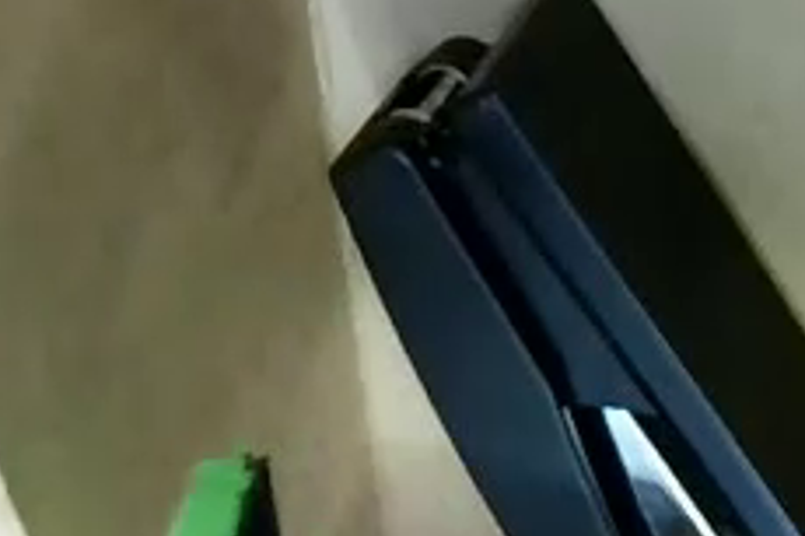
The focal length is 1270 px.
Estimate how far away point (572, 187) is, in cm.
15.5
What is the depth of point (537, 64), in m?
0.16
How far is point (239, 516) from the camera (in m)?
0.12
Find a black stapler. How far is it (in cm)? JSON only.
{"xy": [663, 446], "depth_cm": 17.6}
